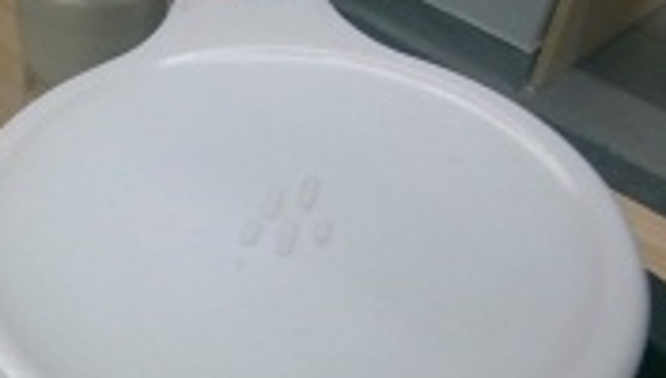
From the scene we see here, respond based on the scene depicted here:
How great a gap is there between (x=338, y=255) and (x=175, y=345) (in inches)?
0.68

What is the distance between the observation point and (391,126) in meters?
0.085

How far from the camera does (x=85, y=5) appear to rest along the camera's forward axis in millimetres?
293

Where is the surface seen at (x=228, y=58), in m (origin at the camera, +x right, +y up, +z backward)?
(-0.011, 0.014, -0.089)

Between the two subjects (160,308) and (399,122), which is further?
(399,122)

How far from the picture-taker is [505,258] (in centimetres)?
7.4

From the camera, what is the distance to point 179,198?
0.236ft

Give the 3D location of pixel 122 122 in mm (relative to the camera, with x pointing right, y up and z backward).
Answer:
(-21, 6, -79)

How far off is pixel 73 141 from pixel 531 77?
1873 millimetres

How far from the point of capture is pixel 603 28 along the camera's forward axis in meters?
2.002

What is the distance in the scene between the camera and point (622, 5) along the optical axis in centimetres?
200.1

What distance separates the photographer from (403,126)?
3.35 inches

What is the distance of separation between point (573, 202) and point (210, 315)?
0.036 m

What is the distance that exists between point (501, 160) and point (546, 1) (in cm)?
175.2

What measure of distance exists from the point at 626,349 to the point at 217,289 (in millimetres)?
32

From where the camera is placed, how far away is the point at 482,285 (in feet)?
0.234

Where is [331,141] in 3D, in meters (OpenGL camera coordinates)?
(0.000, 0.005, -0.082)

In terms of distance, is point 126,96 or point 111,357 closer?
point 111,357

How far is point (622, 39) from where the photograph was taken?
209.7cm
